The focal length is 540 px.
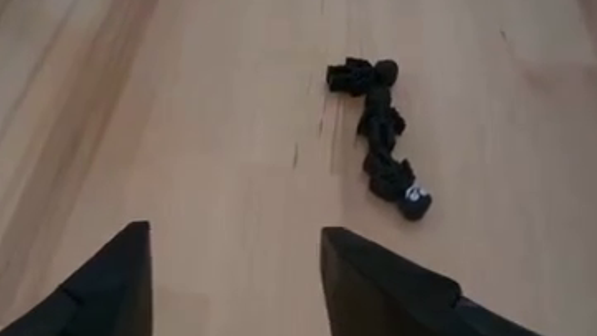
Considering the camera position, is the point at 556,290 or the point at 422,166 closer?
the point at 556,290

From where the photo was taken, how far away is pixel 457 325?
0.07 metres

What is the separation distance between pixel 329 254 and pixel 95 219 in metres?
0.14

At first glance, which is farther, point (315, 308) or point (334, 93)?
point (334, 93)

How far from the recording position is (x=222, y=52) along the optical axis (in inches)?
11.05

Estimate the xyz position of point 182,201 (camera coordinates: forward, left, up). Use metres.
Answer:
(0.224, 0.049, -0.014)

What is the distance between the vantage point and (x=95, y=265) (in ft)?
0.26

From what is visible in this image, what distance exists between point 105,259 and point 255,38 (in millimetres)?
224

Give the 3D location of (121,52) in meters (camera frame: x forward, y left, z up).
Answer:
(0.273, 0.094, 0.062)

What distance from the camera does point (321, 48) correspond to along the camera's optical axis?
0.950 feet

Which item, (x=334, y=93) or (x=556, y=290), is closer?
(x=556, y=290)

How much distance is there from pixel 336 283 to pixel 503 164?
0.17 metres

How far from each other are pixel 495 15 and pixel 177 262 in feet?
0.75

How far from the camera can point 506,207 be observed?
0.788 feet

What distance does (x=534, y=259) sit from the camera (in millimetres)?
226

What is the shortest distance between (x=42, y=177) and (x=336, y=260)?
170 millimetres

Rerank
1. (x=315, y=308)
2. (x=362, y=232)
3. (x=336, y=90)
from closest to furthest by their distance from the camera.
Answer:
(x=315, y=308) < (x=362, y=232) < (x=336, y=90)

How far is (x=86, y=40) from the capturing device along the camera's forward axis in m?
0.28

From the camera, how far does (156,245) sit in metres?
0.21

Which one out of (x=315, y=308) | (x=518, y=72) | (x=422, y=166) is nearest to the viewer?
(x=315, y=308)

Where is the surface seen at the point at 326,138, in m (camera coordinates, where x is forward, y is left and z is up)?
(0.252, -0.012, 0.014)

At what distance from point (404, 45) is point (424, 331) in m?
0.24

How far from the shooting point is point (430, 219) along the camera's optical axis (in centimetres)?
23.2
